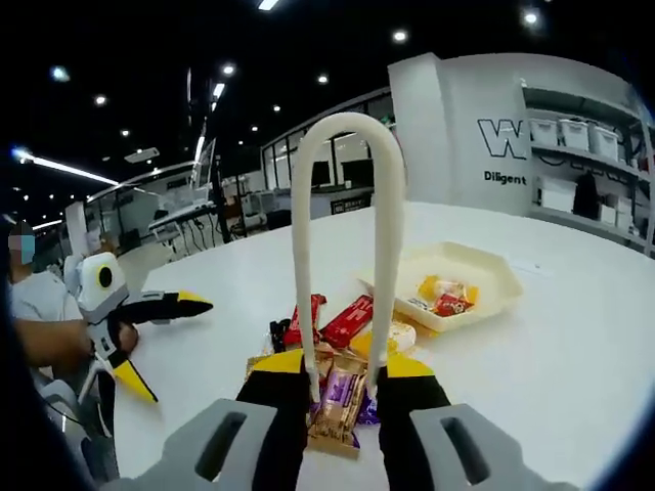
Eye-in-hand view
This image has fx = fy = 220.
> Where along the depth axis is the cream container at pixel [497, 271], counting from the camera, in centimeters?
25.0
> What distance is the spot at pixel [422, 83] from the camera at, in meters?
1.828
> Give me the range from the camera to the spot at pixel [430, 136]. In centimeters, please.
207.0
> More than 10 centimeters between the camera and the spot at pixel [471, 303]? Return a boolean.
true
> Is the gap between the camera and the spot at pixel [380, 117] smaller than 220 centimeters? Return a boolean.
false
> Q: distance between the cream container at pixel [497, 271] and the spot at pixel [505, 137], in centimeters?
245.9
